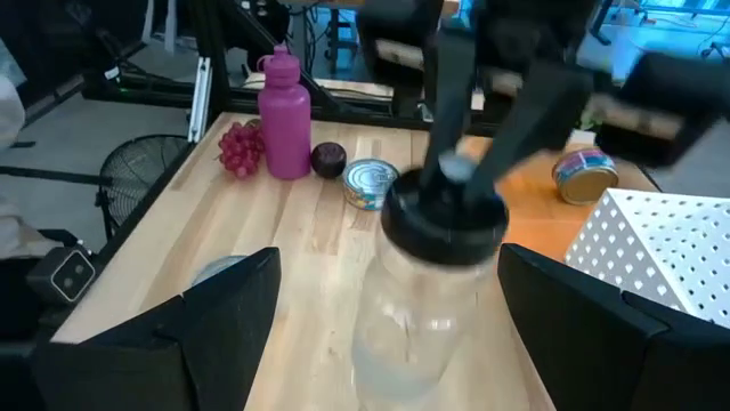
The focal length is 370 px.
Operator: Depth estimate for the black lid at (449,233), please.
Robot: Somewhere near 17.8 cm.
Operator: how far do the fingers have to go forward to get to the pink bottle
Robot: Something like 42.1 cm.
Operator: With 60 cm more along my pointing direction, would I still be short of the can at (371,175)? (Y/N)
Robot: N.
Operator: lateral delta fingertips to the pink bottle
Robot: Probably 11.7 cm left.
Operator: which way to nudge the arm for the black lid at (449,233), left or right
Robot: Right, as far as I can tell.
